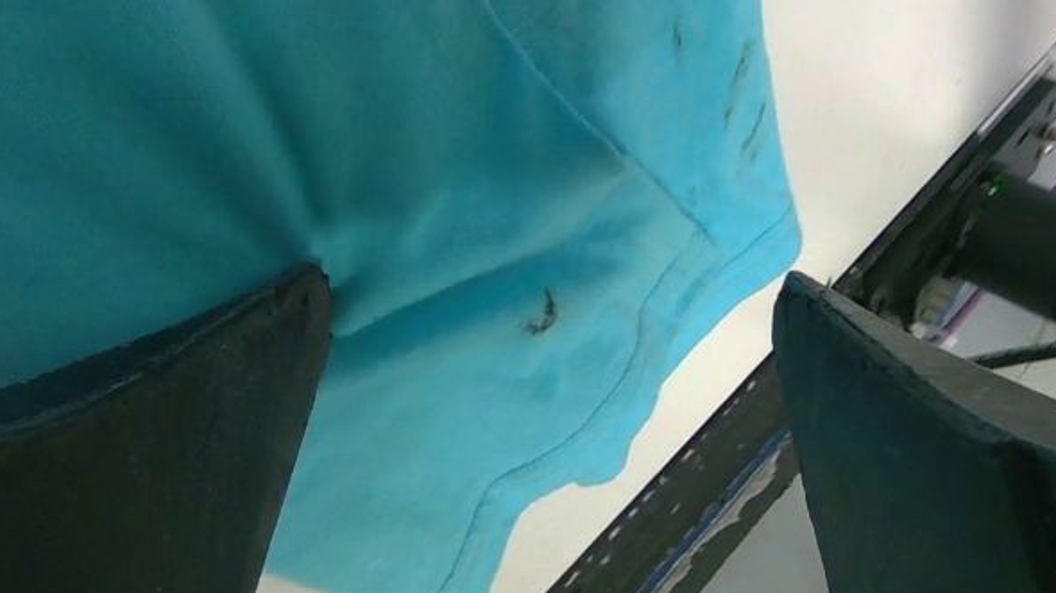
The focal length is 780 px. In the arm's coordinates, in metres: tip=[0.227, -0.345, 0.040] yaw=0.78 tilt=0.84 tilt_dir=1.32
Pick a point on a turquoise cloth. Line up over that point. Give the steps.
Turquoise cloth: pixel (274, 11)
Spot straight below the gripper: (473, 235)
Error right in the image ≈ -0.034 m
Error up in the image ≈ 0.054 m
Image right, in the arm's axes = (cos(yaw), sin(yaw)) = (cos(0.78), sin(0.78)) = (0.711, 0.703)
Image up, in the arm's axes = (-sin(yaw), cos(yaw)) = (-0.703, 0.711)
Move = error right × image right + error up × image up = -0.034 × (0.711, 0.703) + 0.054 × (-0.703, 0.711) = (-0.062, 0.014) m
Target = tip + move = (0.227, -0.345) + (-0.062, 0.014) = (0.165, -0.331) m
Distance to move = √((-0.062)² + 0.014²) = 0.064 m
Lined up already (within 0.02 m)? 0.064 ≥ 0.02, so no
